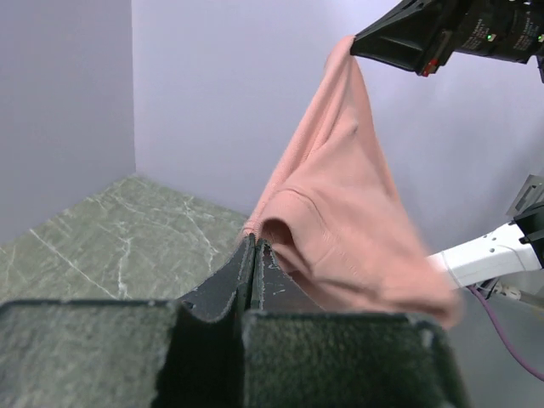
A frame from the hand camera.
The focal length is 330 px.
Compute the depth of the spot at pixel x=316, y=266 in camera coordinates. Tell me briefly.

Depth: 6.3 inches.

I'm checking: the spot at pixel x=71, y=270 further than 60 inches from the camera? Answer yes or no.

No.

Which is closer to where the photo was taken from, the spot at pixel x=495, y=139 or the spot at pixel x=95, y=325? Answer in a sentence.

It's the spot at pixel x=95, y=325.

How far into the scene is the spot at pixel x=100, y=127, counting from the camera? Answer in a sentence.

The camera is 32.6 inches from the spot at pixel x=100, y=127.

